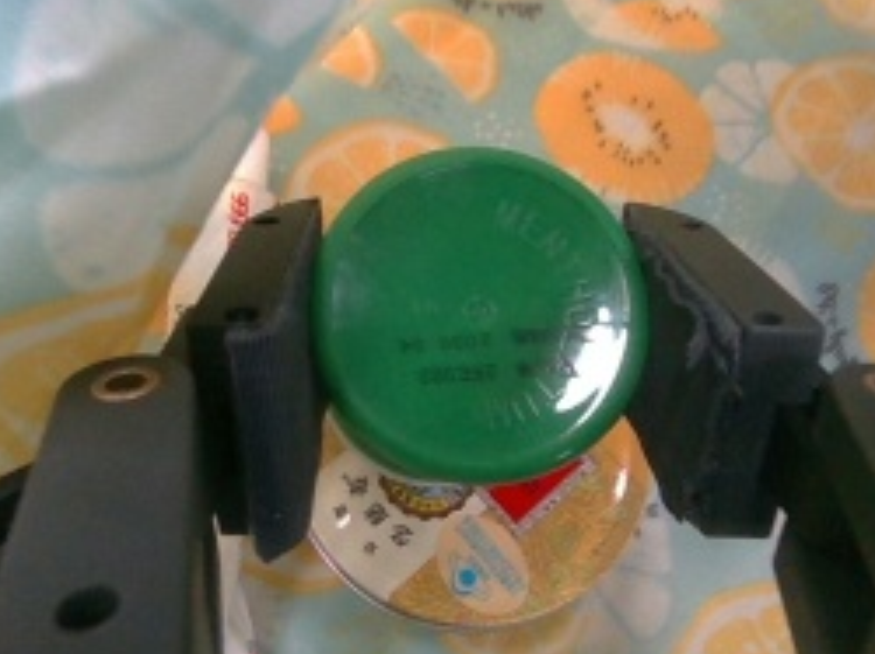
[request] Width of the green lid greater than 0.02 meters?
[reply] yes
